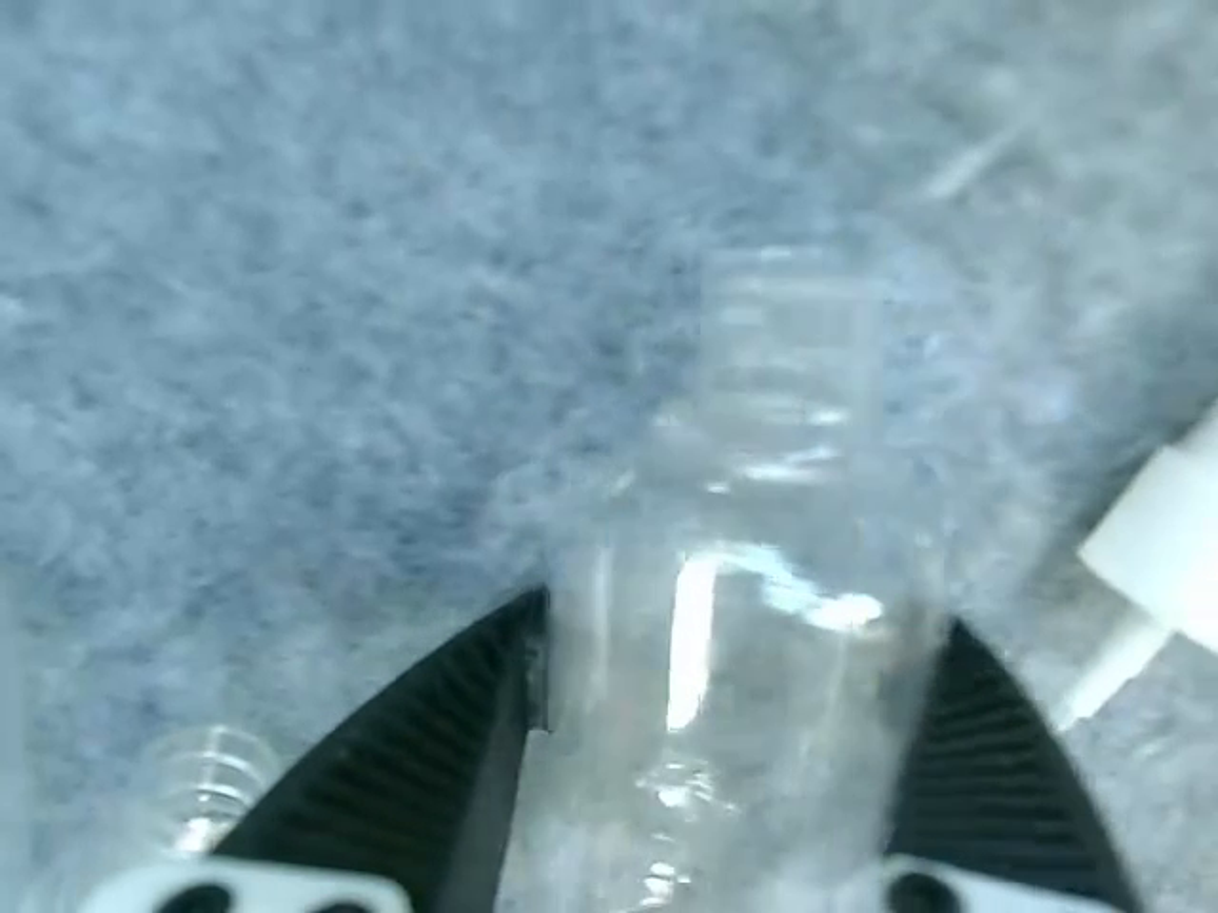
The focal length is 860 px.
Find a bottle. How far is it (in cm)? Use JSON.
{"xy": [746, 638], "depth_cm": 10.9}
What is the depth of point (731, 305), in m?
0.101
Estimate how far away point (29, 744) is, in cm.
12.9
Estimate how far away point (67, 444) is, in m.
0.110
